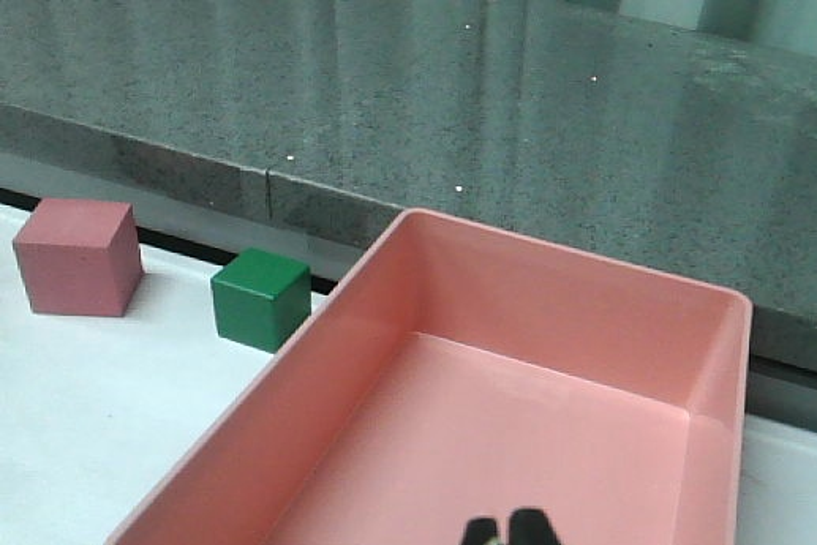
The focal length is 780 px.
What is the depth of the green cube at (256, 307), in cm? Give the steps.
True span: about 6.6 cm
Edges: (246, 343), (273, 253)
Apparent span = sqrt((273 - 246)^2 + (343 - 253)^2) = 94 px
Depth = focal length * true span / apparent span = 780 * 6.6 / 94 = 54.8 cm
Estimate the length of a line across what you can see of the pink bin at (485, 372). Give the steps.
True span: about 25.1 cm
Edges: (184, 459), (735, 498)
Apparent span = sqrt((735 - 184)^2 + (498 - 459)^2) = 552 px
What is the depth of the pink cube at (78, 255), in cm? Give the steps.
True span: about 8.1 cm
Edges: (78, 199), (78, 313)
Apparent span = 313 - 199 = 114 px
Depth = focal length * true span / apparent span = 780 * 8.1 / 114 = 55.4 cm
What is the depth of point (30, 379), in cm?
50.4
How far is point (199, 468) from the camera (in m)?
0.345
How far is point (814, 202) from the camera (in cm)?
65.1
